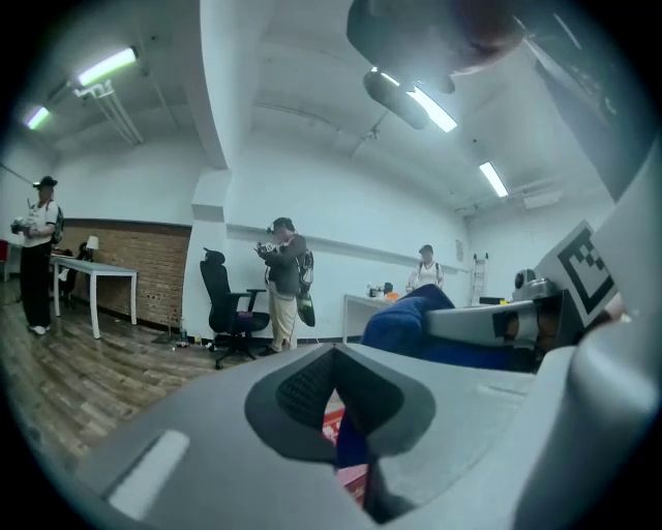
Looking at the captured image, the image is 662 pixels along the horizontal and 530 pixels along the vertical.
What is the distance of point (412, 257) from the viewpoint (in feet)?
8.64

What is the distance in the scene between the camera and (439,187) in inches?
108.85

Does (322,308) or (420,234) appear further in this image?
(420,234)

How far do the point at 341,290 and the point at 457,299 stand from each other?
127.20 inches

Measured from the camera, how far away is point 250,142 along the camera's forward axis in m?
1.67

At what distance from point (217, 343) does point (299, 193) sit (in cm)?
207.6

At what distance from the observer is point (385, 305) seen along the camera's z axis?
1.41 meters

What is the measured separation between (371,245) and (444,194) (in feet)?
7.94

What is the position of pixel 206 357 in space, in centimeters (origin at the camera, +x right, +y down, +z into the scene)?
(-123.4, 88.8, 114.5)

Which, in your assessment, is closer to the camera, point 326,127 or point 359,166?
point 326,127

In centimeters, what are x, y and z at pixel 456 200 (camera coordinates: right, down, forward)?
(296.7, -159.8, 301.7)

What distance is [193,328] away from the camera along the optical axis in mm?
1342

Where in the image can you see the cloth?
[349, 455]

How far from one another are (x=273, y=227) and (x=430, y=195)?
3.40 m

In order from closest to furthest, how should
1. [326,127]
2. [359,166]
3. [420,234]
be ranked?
[326,127] → [359,166] → [420,234]

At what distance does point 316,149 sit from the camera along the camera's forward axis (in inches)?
80.26

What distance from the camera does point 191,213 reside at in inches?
58.37

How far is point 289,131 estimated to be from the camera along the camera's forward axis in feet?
6.15
